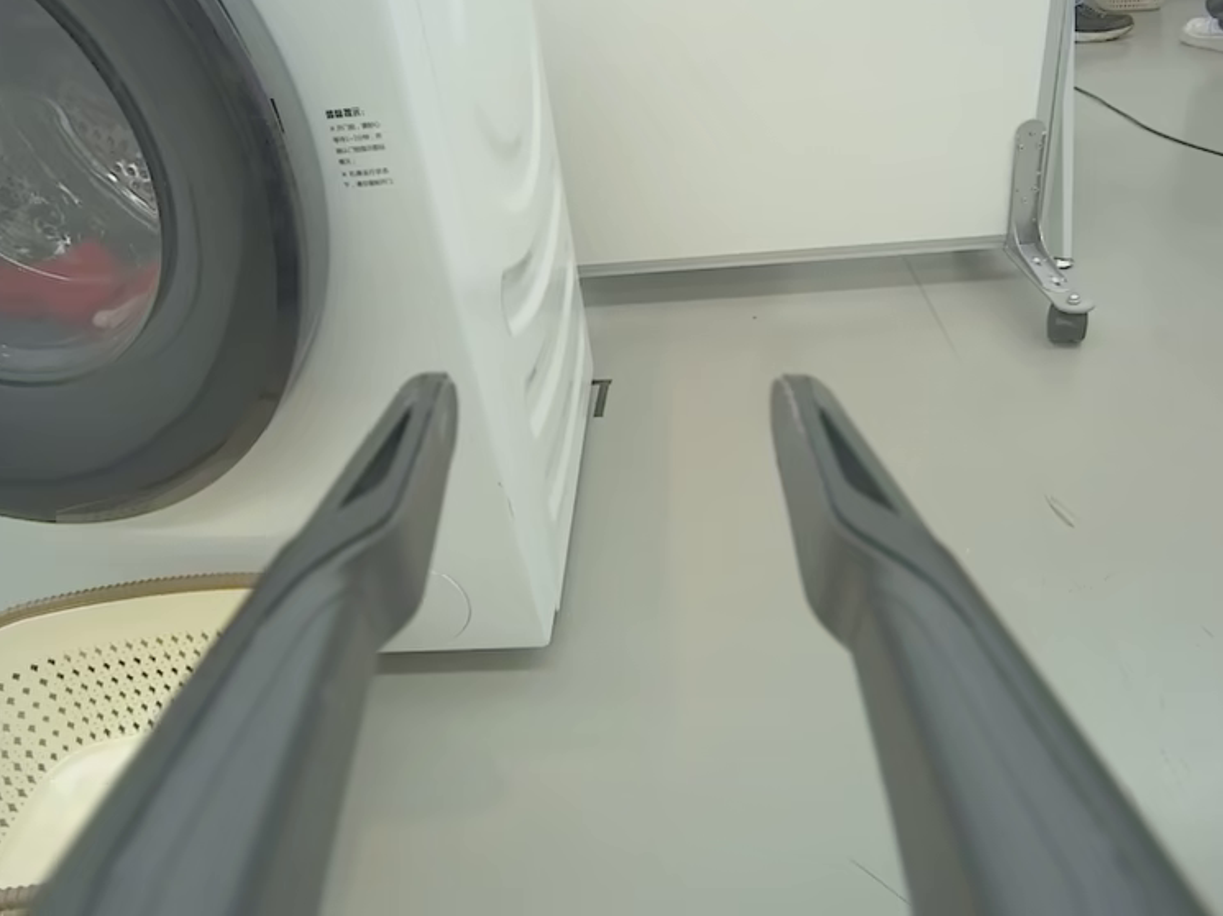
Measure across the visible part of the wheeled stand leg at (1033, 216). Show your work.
Real size ≈ 26.3 cm
Edge pixels: (1014, 141), (1066, 343)
Size in pixels = √((1066 - 1014)² + (343 - 141)²) = 209 px
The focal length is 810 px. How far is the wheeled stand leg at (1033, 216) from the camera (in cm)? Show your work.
Distance = focal length × real size / size in pixels = 810 × 26.3 / 209 = 101.9 cm
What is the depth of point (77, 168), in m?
0.533
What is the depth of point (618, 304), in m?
1.258
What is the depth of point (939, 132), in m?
1.010
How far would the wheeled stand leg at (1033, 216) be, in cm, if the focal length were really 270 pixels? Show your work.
Distance = focal length × real size / size in pixels = 270 × 26.3 / 209 = 34.0 cm
